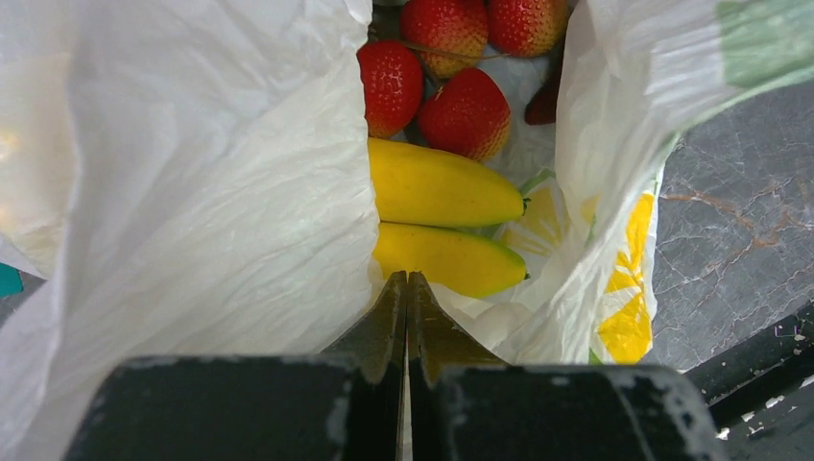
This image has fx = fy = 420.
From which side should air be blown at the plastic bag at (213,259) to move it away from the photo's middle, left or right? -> Right.
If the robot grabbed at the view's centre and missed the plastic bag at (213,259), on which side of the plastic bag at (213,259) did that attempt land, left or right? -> Right.
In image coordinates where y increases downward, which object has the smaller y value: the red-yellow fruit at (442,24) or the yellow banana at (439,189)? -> The red-yellow fruit.
